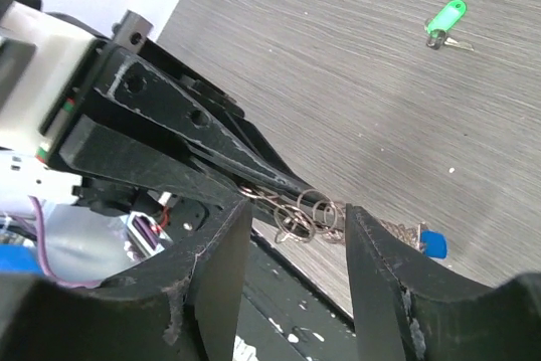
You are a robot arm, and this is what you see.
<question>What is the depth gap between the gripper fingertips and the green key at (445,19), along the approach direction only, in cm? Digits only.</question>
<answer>33.0</answer>
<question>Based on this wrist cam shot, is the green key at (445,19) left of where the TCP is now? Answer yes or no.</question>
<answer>No</answer>
